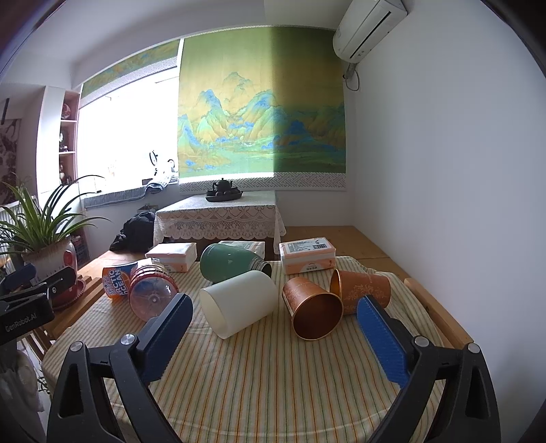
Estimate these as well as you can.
Depth estimate for the spot at (156, 120), please.
=> About 6.7 feet from the camera.
Depth estimate for the spot at (142, 215), please.
=> About 4.5 feet from the camera.
Depth estimate for the spot at (293, 74), please.
=> About 4.6 feet from the camera.
Depth estimate for the spot at (448, 206), please.
=> About 2.2 feet from the camera.
Depth estimate for the spot at (236, 106), please.
=> About 4.9 feet from the camera.
